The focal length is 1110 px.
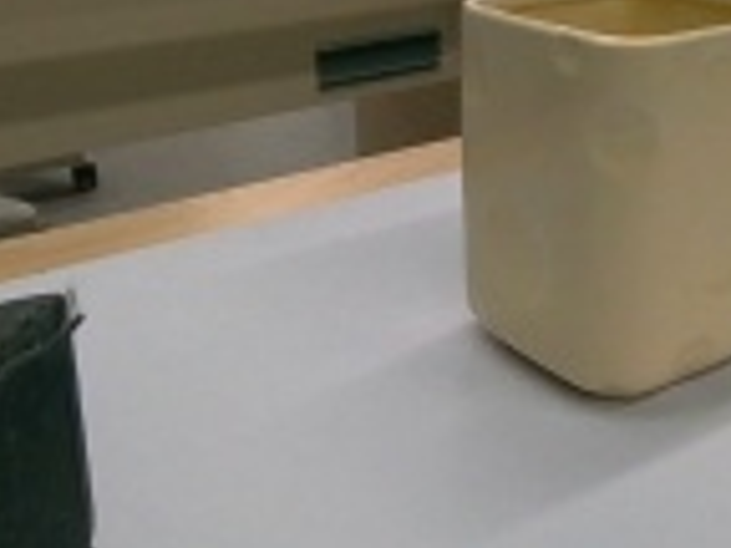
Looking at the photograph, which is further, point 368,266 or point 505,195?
point 368,266

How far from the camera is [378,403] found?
1.089ft

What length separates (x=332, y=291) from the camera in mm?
402

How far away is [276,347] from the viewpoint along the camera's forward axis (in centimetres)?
36.7

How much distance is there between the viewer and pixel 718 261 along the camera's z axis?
0.308 metres

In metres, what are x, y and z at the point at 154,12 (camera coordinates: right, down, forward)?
(-0.275, -0.349, 1.502)

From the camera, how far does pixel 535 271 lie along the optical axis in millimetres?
318

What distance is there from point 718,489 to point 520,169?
0.103 m

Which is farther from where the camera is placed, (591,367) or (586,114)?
(591,367)

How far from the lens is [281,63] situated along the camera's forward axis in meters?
1.622

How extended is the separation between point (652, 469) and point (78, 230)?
317 mm

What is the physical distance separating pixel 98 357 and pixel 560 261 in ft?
0.513

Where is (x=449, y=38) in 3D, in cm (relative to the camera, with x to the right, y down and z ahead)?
(13.6, -37.4, 173.8)

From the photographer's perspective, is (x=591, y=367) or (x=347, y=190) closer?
(x=591, y=367)

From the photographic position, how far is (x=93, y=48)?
1484 millimetres

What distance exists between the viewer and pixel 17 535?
85mm

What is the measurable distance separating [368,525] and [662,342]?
0.329 feet
